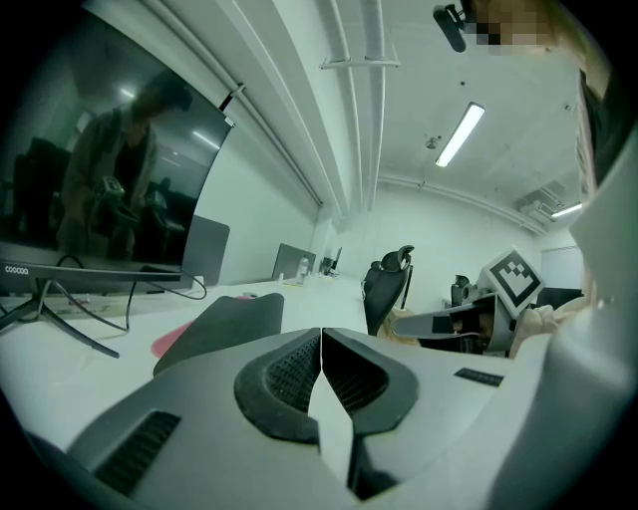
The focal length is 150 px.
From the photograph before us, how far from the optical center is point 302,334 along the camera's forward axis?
9.4 cm

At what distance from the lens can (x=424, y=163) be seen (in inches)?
90.81

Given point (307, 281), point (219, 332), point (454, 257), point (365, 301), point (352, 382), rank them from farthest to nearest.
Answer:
point (454, 257) > point (307, 281) > point (365, 301) > point (219, 332) > point (352, 382)

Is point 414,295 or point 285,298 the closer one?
point 285,298

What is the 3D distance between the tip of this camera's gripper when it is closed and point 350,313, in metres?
0.63

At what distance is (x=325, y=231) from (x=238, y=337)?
1.92 metres

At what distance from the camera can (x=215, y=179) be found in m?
0.65

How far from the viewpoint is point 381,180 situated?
2.69 m

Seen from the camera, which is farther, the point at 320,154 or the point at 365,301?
the point at 320,154

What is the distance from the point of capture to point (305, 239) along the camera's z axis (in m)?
1.94

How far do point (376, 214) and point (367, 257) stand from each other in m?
0.89

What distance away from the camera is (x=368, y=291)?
2.28m

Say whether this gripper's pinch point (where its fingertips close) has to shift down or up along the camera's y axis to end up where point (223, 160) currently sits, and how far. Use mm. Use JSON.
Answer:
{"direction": "up", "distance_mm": 558}

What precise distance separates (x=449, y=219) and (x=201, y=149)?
3.66 meters

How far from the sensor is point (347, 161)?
1.82 metres

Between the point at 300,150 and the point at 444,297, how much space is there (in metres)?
3.30

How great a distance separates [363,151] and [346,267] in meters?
2.24

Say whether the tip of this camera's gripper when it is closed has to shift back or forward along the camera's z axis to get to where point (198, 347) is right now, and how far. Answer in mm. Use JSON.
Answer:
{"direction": "forward", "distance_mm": 97}

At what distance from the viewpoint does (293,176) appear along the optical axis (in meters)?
1.34

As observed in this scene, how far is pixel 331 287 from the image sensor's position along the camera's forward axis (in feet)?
4.08

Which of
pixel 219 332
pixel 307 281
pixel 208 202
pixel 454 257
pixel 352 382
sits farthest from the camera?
pixel 454 257

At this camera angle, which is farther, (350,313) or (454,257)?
(454,257)

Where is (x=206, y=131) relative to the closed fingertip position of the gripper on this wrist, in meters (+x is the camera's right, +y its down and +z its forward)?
(-0.231, -0.294, 0.094)

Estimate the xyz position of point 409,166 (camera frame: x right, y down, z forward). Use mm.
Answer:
(1787, -1764, 2530)

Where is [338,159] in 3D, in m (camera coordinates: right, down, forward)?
(0.199, -1.048, 1.504)

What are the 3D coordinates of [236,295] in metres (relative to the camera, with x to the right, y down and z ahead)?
(-0.322, 0.159, 0.525)

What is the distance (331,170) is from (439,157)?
67.51 inches
